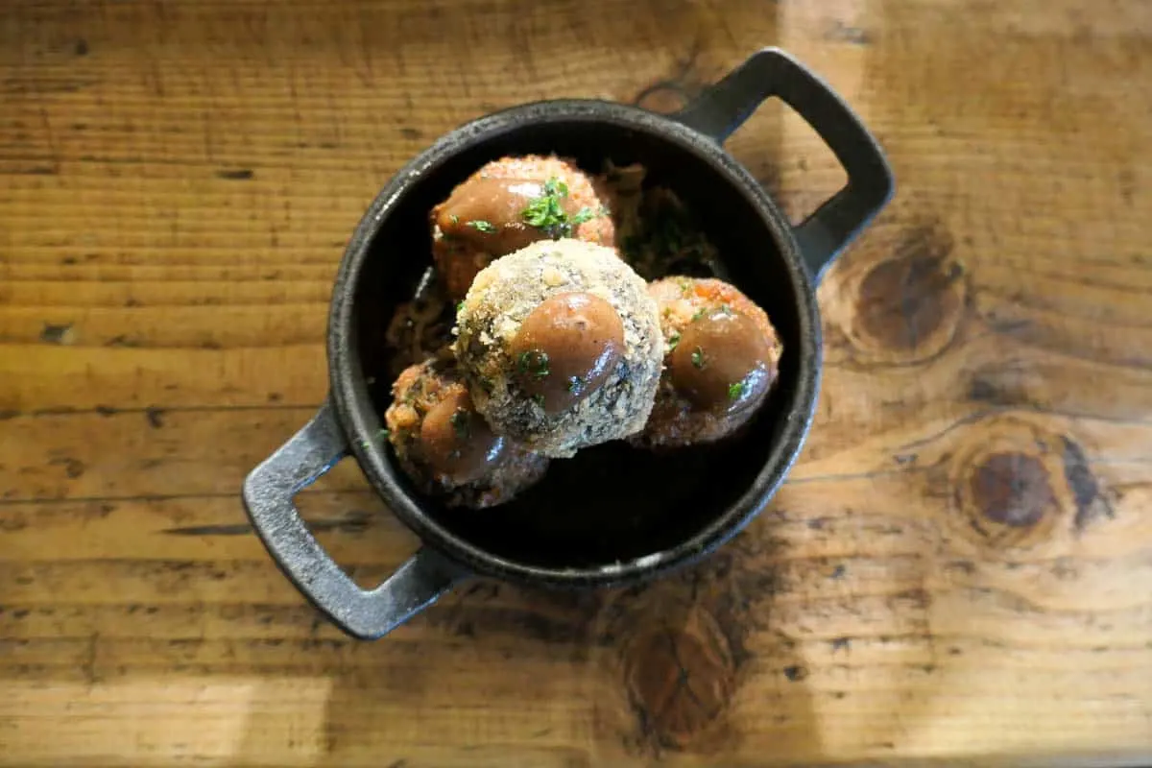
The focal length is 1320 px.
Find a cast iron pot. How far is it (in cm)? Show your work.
Location: (603, 481)
Endpoints: (307, 596), (852, 113)
Span in the image = sqrt((852 - 307)**2 + (596 - 113)**2) = 728 px
Actual span ~ 21.0 cm
Distance from the camera = focal length * actual span / span in the image = 1320 * 21.0 / 728 = 38.1 cm
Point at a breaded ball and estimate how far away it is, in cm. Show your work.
Location: (561, 346)
Endpoints: (522, 249), (600, 443)
Span in the image = sqrt((600 - 522)**2 + (443 - 249)**2) = 209 px
Actual span ~ 5.2 cm
Distance from the camera = focal length * actual span / span in the image = 1320 * 5.2 / 209 = 32.8 cm
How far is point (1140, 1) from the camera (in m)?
0.46
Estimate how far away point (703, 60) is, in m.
0.45
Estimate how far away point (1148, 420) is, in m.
0.44
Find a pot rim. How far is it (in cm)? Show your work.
Location: (369, 420)
Endpoints: (327, 351), (822, 341)
Span in the image = sqrt((822 - 327)**2 + (351 - 341)**2) = 495 px
Actual span ~ 13.7 cm
Distance from the camera = focal length * actual span / span in the image = 1320 * 13.7 / 495 = 36.5 cm
